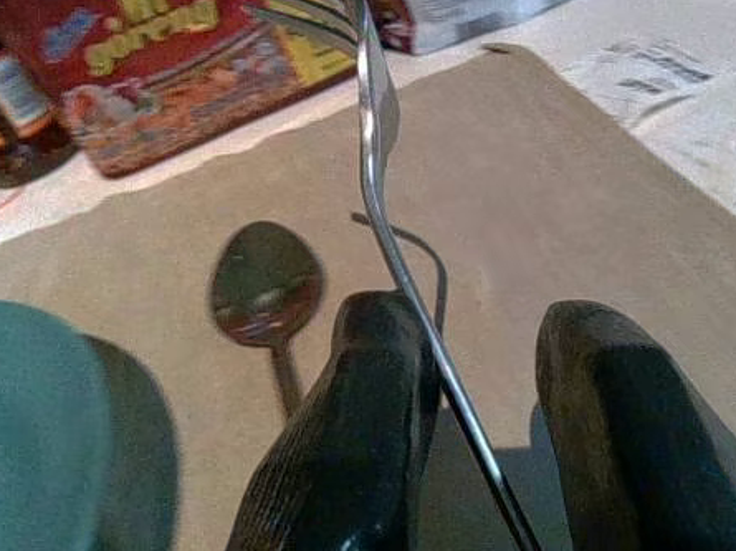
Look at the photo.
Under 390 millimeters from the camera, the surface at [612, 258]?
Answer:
yes
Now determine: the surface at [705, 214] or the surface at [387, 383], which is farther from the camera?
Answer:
It's the surface at [705, 214].
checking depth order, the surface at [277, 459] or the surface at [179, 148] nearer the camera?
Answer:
I'd say the surface at [277, 459].
